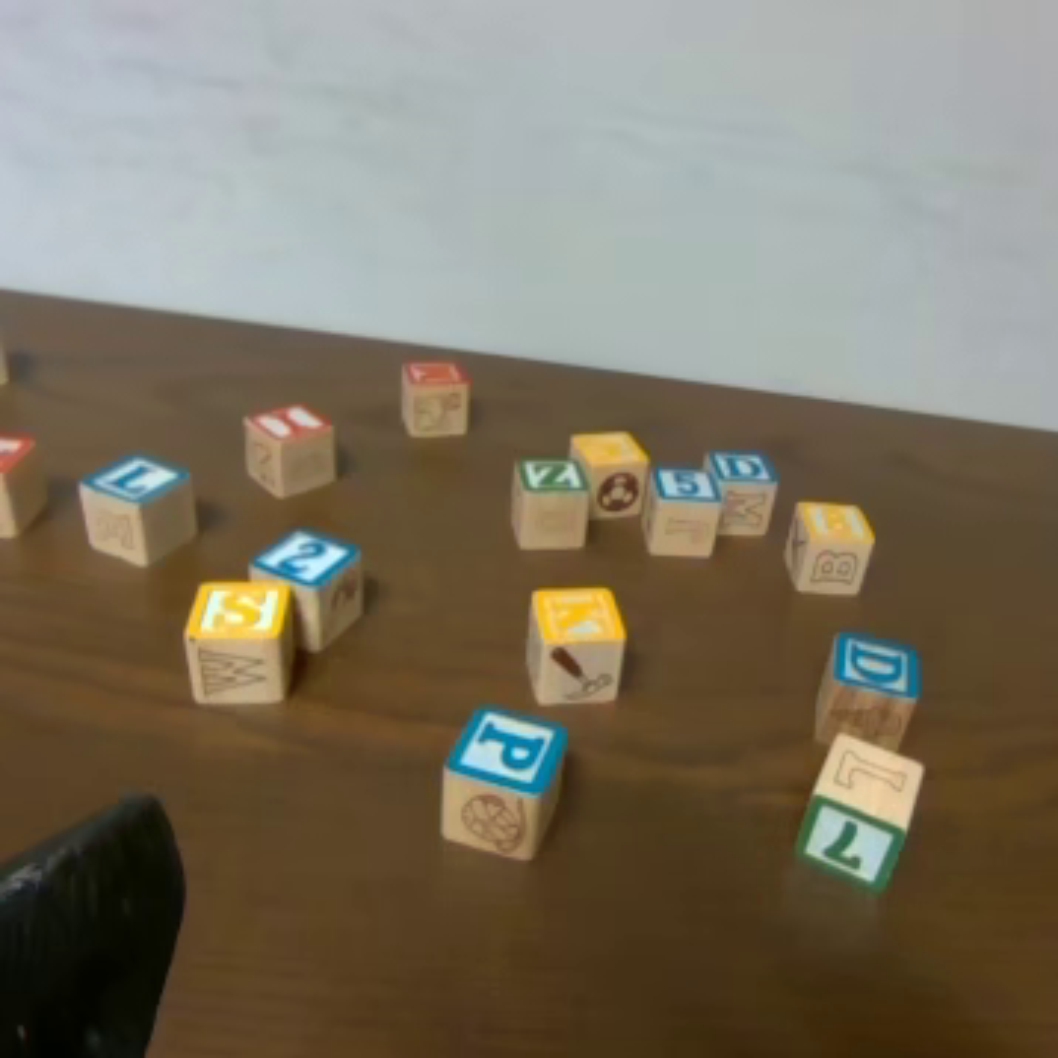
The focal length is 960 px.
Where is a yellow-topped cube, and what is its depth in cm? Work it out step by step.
Position in the image: (237, 636)
Edges: (237, 583), (237, 701)
Size in the image = 701 - 583 = 118 px
Actual size: about 4.0 cm
Distance from the camera = focal length * actual size / size in the image = 960 * 4.0 / 118 = 32.5 cm
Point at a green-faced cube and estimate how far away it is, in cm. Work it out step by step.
Position in the image: (548, 477)
Edges: (549, 459), (549, 548)
Size in the image = 548 - 459 = 89 px
Actual size: about 4.0 cm
Distance from the camera = focal length * actual size / size in the image = 960 * 4.0 / 89 = 43.1 cm
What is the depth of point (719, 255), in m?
0.577
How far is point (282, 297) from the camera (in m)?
0.593
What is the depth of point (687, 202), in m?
0.561
